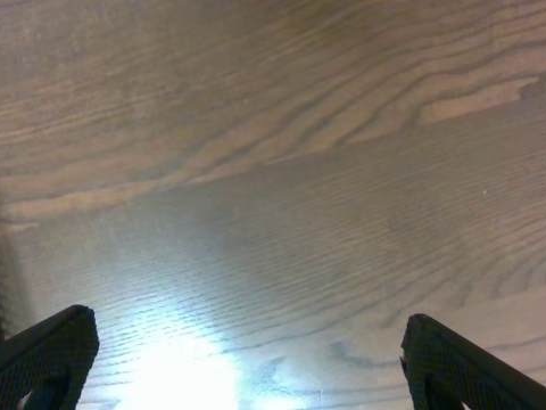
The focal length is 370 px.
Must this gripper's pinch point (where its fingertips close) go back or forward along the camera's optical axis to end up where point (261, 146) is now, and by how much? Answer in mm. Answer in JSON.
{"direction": "forward", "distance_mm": 246}

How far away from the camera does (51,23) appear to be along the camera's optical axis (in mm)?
315

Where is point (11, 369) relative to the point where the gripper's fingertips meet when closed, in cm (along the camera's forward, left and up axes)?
(-3.2, 4.0, 0.5)

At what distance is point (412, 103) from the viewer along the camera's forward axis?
1.152 ft

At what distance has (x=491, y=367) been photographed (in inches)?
2.74

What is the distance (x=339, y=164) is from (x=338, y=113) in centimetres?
4.7

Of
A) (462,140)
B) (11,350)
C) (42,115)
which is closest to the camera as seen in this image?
(11,350)

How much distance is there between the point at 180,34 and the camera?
327mm

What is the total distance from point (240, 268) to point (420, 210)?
0.18 m

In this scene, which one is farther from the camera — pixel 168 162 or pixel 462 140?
pixel 462 140

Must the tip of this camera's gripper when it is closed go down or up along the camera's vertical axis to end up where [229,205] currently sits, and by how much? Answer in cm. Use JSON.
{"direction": "up", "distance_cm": 3.4}

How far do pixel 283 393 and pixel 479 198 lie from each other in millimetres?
265

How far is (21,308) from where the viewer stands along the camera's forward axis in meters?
0.33

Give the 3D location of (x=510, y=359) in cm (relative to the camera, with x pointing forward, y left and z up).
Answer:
(37.8, -23.3, -15.2)

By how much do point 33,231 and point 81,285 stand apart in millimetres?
66

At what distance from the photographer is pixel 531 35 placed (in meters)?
0.36

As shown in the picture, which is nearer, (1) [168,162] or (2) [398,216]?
(1) [168,162]

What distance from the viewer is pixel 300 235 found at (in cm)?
35.0

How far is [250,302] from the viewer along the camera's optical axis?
35.0 centimetres

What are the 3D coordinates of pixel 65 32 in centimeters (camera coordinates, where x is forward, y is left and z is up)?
(31.7, 18.7, 15.6)

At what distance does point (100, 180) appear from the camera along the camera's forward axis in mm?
329

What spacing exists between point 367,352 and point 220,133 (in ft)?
0.83

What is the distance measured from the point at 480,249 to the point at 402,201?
9.1 cm

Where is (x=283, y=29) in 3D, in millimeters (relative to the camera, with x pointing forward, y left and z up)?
(335, -9, 160)

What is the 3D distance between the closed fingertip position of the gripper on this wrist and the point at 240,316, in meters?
0.27

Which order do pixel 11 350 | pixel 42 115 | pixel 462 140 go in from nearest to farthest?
1. pixel 11 350
2. pixel 42 115
3. pixel 462 140
